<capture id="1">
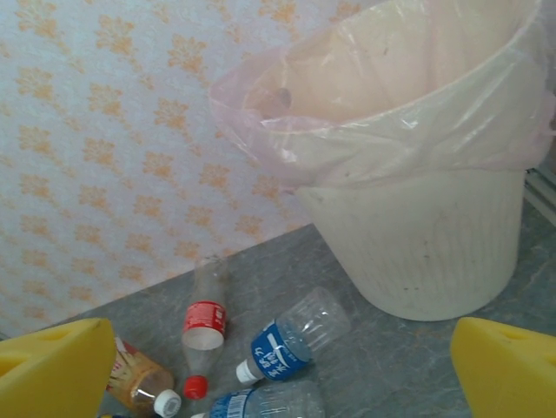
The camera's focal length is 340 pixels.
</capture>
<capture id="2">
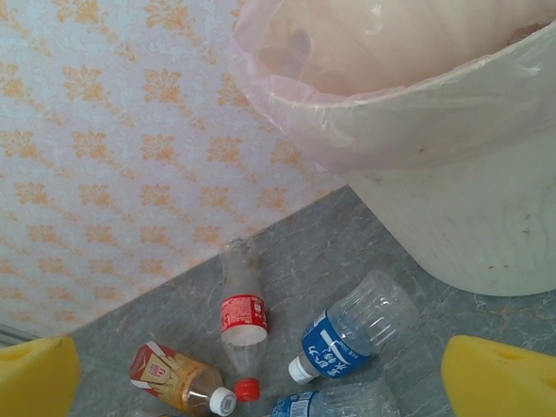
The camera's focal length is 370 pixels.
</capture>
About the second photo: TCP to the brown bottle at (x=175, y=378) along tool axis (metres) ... 0.273
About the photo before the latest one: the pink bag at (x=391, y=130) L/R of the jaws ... right
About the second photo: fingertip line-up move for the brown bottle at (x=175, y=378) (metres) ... 0.111 left; 0.335 down
